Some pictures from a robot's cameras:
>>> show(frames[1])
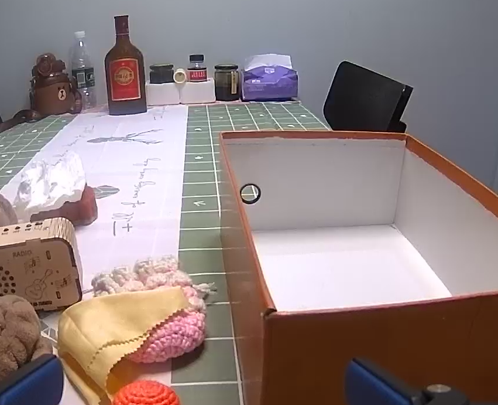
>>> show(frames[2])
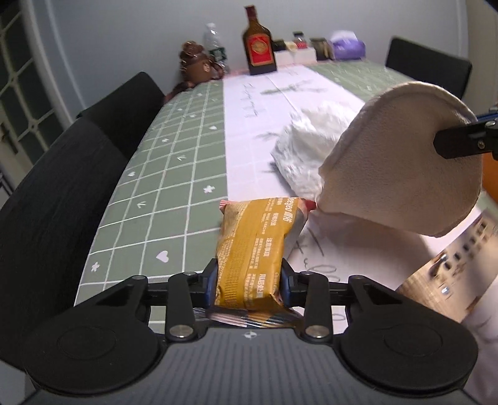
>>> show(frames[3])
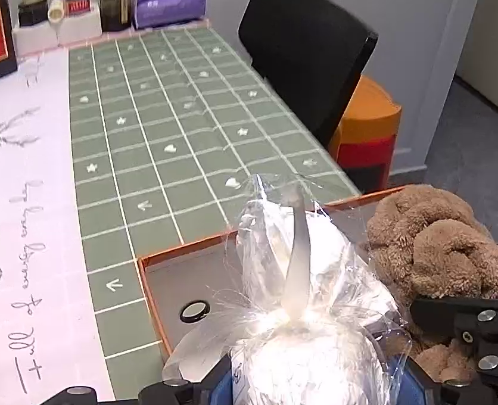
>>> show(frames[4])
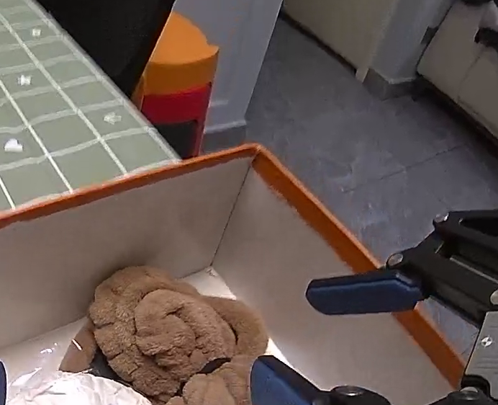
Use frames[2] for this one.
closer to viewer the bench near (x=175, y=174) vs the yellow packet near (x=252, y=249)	The yellow packet
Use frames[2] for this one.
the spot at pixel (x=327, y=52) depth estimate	73 cm
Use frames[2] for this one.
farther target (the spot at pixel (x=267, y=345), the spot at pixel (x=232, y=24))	The spot at pixel (x=232, y=24)
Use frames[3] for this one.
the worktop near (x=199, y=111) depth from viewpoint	62 cm
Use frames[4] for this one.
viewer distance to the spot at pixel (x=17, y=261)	24 cm
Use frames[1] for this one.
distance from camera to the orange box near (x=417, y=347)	20 cm
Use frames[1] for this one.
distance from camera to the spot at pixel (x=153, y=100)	114 cm
